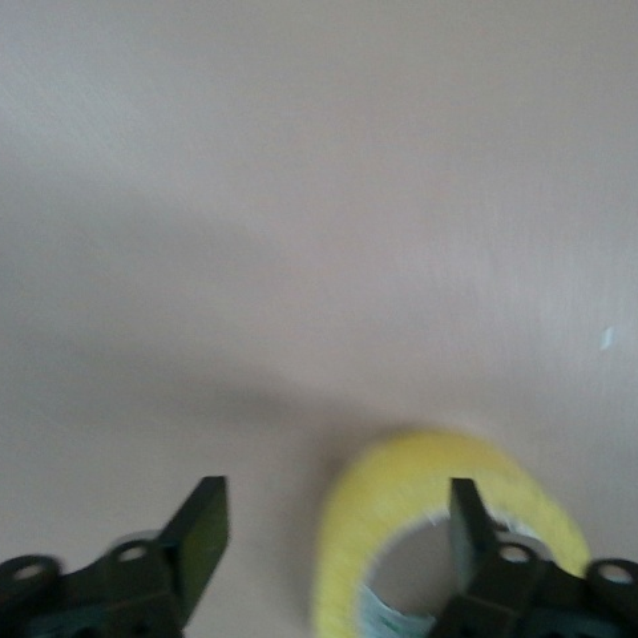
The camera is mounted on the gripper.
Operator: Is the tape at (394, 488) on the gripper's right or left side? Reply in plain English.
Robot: Compared with the jaws, the tape at (394, 488) is off to the right.
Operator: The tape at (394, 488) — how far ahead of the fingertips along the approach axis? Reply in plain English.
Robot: To be level with the tape at (394, 488), the gripper must still advance 0.04 meters.
